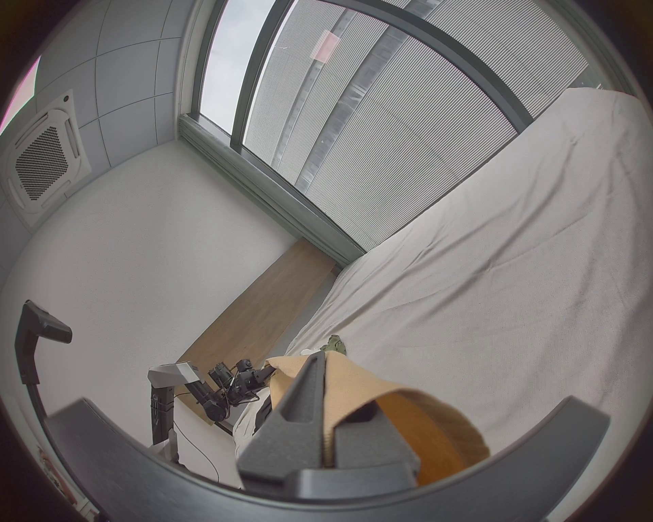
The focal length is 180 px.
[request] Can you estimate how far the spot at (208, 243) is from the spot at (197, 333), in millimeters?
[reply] I'd say 653 mm.
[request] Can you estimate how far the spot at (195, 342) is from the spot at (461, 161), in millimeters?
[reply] I'd say 1834 mm.
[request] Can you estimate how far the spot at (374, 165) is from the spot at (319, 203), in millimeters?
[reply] I'd say 564 mm.
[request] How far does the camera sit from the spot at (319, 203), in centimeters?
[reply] 142.0 cm.
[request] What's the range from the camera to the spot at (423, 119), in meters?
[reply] Roughly 0.704 m from the viewpoint.
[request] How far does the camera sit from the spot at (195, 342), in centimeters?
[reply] Roughly 85.6 cm from the viewpoint.
